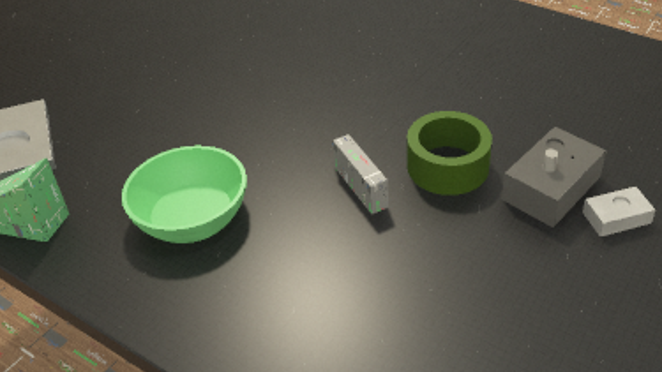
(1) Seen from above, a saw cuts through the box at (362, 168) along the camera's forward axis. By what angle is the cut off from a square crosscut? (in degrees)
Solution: 63 degrees
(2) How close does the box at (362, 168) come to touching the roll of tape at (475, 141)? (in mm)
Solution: 49mm
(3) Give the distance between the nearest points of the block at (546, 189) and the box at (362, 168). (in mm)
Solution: 135mm
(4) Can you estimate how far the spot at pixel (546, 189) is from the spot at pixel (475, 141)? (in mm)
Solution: 126mm
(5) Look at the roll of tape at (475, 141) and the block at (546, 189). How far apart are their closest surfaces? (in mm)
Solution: 33mm
